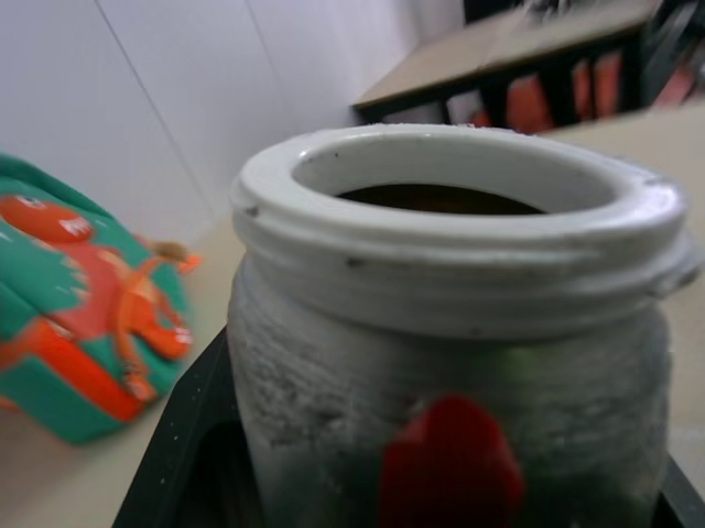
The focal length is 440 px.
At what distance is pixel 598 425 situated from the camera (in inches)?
2.44

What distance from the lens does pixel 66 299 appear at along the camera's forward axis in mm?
303

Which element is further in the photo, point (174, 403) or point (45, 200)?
point (45, 200)

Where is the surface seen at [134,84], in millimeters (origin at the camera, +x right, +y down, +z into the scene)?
(-302, -253, 596)

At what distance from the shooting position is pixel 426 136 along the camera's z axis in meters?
0.07

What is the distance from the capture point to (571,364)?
64 millimetres

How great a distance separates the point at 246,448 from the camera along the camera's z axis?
0.216 feet

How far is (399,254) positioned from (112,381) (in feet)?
1.07

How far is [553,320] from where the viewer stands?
0.06 meters

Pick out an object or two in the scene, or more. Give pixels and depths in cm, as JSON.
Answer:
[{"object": "red label", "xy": [451, 468], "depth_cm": 5.9}, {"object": "teal-and-orange dinosaur backpack", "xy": [76, 307], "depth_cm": 30.7}]

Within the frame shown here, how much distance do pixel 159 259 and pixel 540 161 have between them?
388 millimetres

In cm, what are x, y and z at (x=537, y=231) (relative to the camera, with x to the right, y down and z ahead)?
(2.6, -0.5, 6.2)

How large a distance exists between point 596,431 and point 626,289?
2.1cm

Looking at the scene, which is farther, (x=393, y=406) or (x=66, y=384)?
(x=66, y=384)

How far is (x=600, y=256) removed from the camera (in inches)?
2.38

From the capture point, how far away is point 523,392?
0.06m
